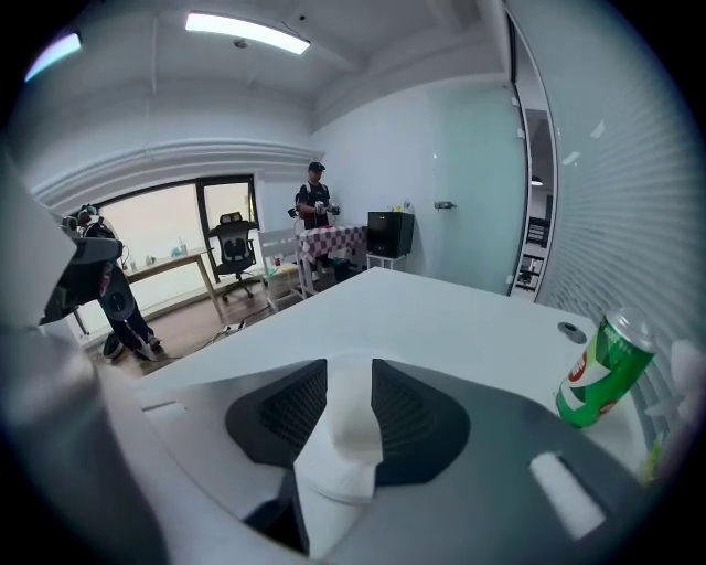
Query: Say the depth of the spot at [388, 204]. No need to be exact. Answer in a sentence.
Result: The camera is 2.0m from the spot at [388, 204].
Query: depth from camera for the spot at [399, 245]
No need to be exact. Answer in a sentence.
Result: The spot at [399, 245] sits about 1.8m away.
Query: Give me the range from the camera to the spot at [202, 232]. No need to be exact. Tell me briefly.
Result: Roughly 2.0m from the viewpoint.
Query: What distance separates the spot at [380, 275] from the camera? No need to be exact. Tell me briefly.
Result: 0.5m from the camera.
Query: Tell me how far it is between the spot at [388, 204] and the spot at [329, 189]. No need to be exact. Tell me briefly.
Result: Roughly 1.2m.
